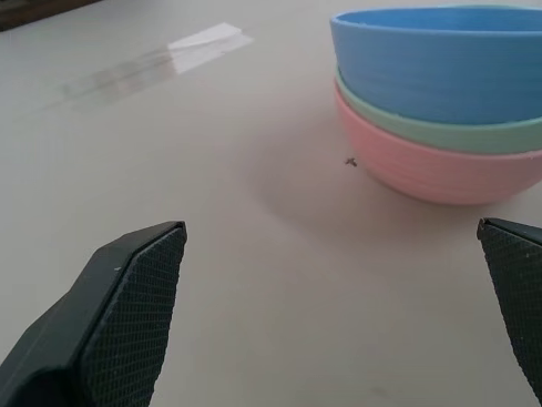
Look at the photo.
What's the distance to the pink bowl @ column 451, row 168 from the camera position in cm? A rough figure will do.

19 cm

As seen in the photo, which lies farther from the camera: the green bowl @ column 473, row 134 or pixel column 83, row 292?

the green bowl @ column 473, row 134

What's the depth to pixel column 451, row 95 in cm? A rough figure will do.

17 cm

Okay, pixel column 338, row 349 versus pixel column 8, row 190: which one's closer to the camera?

pixel column 338, row 349

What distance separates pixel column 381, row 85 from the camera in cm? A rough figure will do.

19 cm

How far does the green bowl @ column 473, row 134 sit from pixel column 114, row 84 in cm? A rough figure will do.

28 cm

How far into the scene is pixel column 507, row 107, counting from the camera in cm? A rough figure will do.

17 cm

